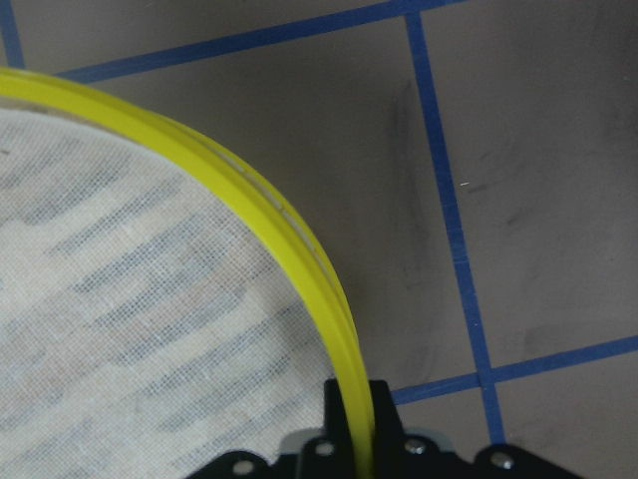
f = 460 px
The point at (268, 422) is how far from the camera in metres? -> 0.161m
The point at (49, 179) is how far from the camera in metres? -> 0.145m
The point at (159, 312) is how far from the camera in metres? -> 0.155m
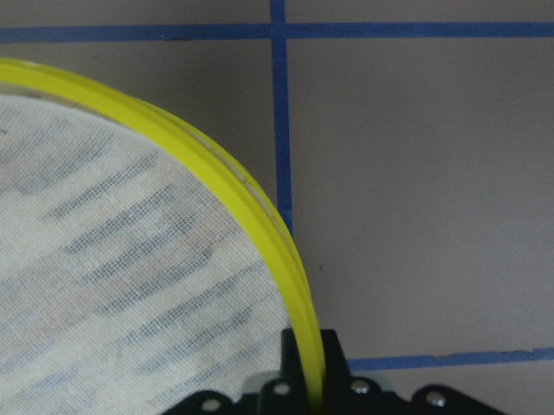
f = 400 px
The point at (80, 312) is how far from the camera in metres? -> 0.158m
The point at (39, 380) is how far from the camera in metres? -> 0.162m
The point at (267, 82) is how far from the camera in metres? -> 0.266m
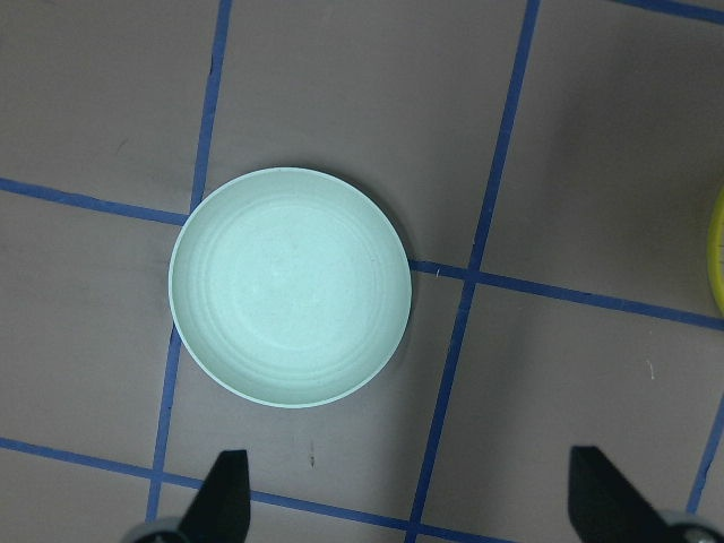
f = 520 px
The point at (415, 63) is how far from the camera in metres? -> 0.424m
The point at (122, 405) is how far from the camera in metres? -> 0.477m
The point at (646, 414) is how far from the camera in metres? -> 0.461m
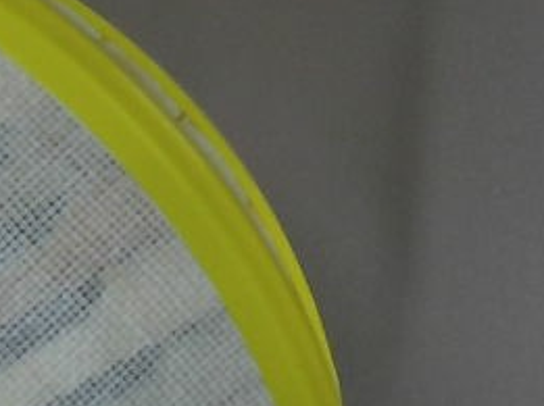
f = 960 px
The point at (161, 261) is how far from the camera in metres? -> 0.150m
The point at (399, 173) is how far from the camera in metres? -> 0.213m
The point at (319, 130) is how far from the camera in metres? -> 0.211m
